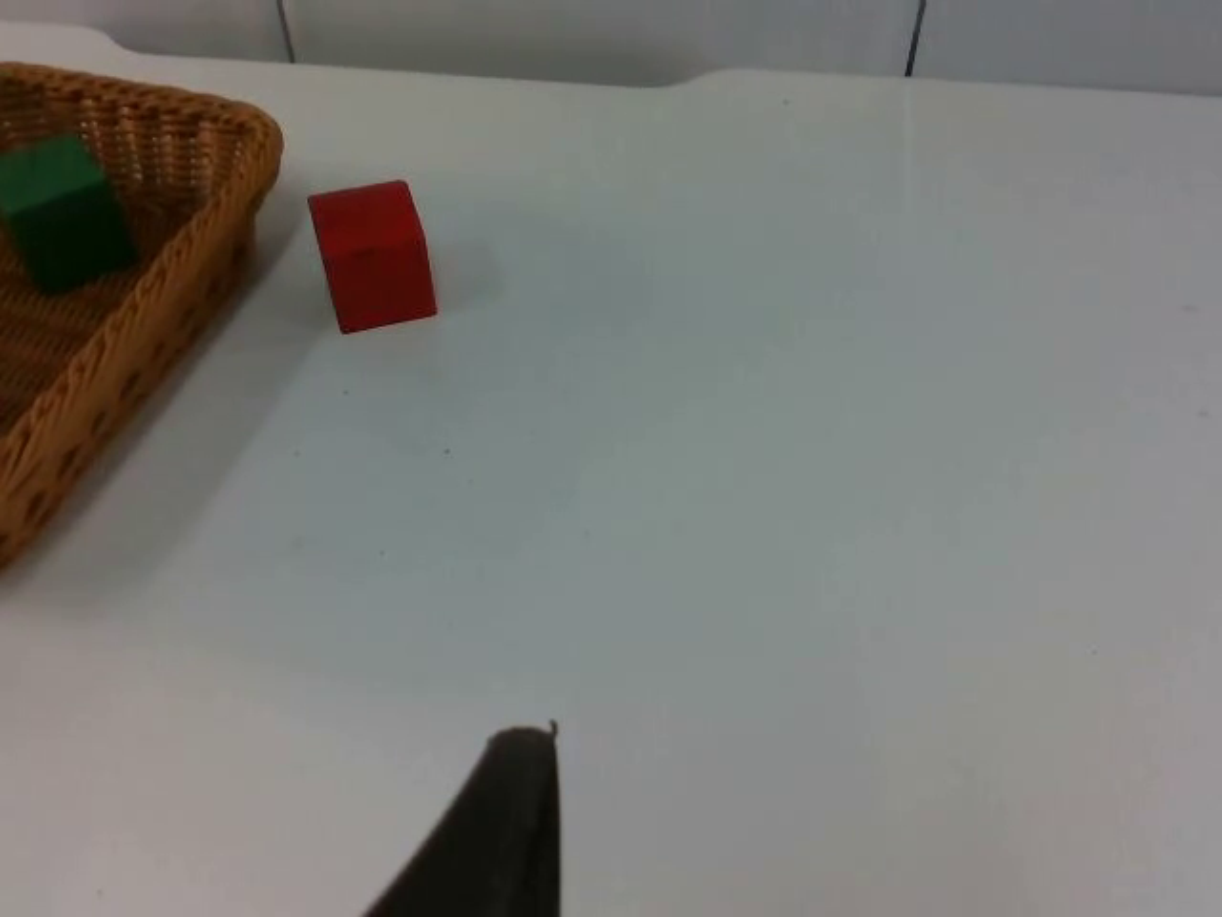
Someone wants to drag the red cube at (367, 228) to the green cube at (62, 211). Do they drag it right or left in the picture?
left
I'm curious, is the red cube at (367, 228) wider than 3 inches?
nope
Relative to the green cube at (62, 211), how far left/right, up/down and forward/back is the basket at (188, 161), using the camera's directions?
right by 1.6 inches; up by 1.5 inches; forward by 2.1 inches
